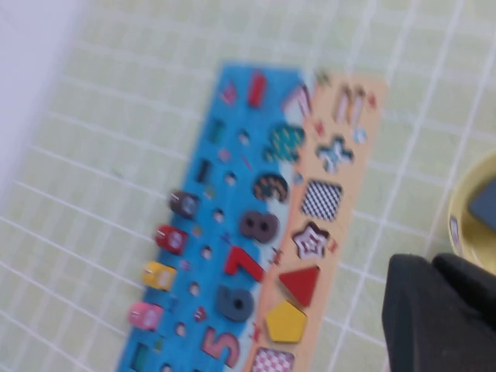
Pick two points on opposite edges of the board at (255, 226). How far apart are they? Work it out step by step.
Actual span ≈ 17.5 cm
Edges: (168, 202), (340, 251)
Apparent span = √((340 − 168)² + (251 − 202)²) = 179 px
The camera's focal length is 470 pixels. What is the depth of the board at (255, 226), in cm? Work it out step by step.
Depth = focal length × actual span ÷ apparent span = 470 × 17.5 ÷ 179 = 45.9 cm
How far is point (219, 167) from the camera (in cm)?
49.6
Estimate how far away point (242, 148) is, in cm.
49.1
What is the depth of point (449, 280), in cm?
10.2
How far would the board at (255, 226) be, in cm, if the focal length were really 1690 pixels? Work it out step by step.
Depth = focal length × actual span ÷ apparent span = 1690 × 17.5 ÷ 179 = 165.2 cm
